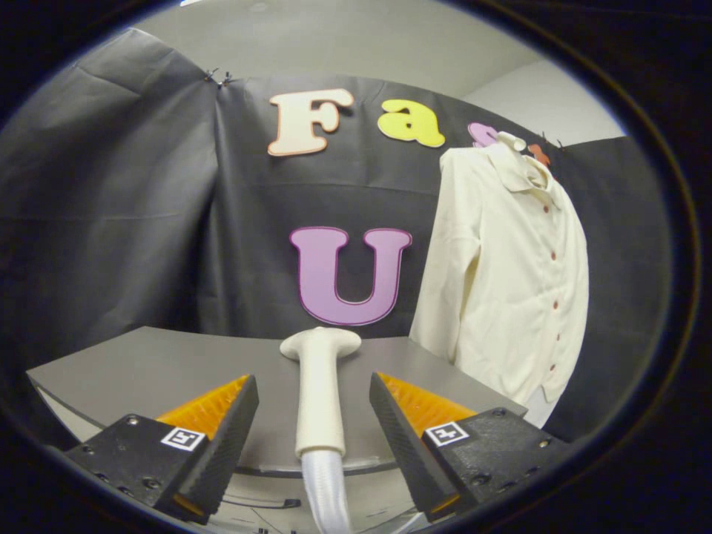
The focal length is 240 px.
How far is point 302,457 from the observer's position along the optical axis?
9.1 cm

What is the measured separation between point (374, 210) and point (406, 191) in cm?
11.9

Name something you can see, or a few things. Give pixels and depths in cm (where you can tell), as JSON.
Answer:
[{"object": "hose", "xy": [327, 489]}, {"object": "table", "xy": [149, 363], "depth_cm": 19.1}, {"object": "steamer", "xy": [320, 393], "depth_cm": 15.6}]

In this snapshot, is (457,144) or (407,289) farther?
(457,144)

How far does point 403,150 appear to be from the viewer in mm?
669

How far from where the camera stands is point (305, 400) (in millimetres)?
146

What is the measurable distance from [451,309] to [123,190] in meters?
0.623

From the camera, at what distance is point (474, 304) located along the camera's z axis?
0.301 metres

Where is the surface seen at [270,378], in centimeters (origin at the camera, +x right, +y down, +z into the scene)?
(-8.9, 13.9, 22.6)

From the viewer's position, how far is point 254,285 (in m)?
0.613

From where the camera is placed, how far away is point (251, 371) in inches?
9.27

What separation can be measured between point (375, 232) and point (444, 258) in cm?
30.8

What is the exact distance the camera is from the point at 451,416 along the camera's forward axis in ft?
0.286

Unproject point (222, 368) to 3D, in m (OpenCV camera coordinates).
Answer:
(-0.152, 0.138, 0.230)

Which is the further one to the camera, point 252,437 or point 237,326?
point 237,326

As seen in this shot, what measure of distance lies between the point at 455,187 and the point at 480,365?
0.970 feet

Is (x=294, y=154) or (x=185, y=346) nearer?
(x=185, y=346)

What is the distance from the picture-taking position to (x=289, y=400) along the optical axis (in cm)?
18.6
